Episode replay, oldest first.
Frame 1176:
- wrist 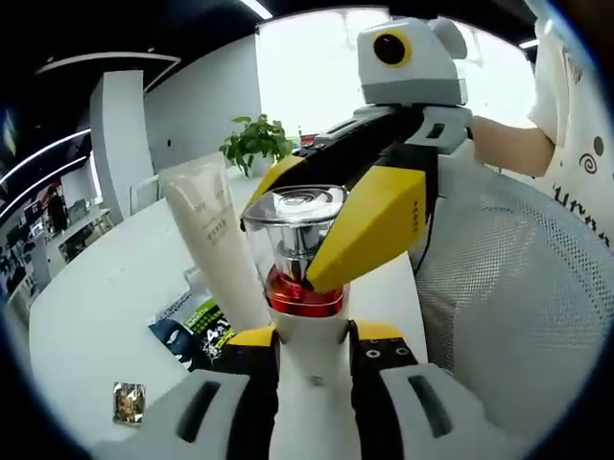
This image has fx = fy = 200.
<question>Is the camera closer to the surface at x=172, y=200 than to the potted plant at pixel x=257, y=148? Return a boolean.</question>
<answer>true</answer>
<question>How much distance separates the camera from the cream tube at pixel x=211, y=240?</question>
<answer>about 11.0 centimetres</answer>
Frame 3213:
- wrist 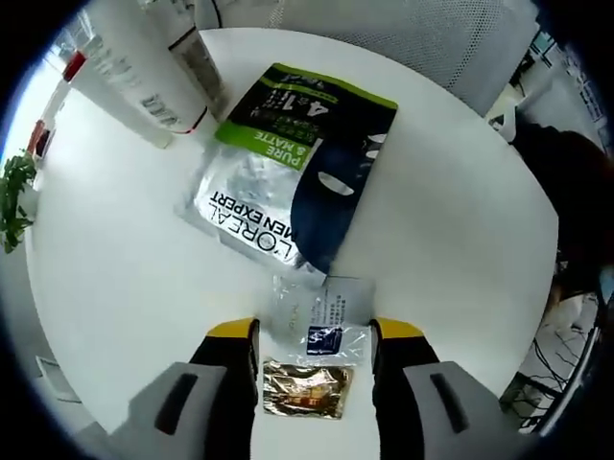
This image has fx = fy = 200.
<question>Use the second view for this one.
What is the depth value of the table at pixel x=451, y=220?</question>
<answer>about 12.6 centimetres</answer>
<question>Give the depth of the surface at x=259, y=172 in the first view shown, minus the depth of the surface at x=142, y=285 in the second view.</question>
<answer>87.9 centimetres</answer>
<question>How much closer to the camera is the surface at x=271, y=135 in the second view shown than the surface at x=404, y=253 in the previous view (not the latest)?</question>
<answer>17.7 centimetres</answer>
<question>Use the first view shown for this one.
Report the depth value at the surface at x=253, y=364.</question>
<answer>about 6.6 centimetres</answer>
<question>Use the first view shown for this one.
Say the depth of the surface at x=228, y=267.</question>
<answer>about 12.3 centimetres</answer>
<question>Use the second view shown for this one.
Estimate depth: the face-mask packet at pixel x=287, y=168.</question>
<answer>about 12.6 centimetres</answer>
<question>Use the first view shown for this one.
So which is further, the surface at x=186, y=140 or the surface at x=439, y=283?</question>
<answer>the surface at x=186, y=140</answer>
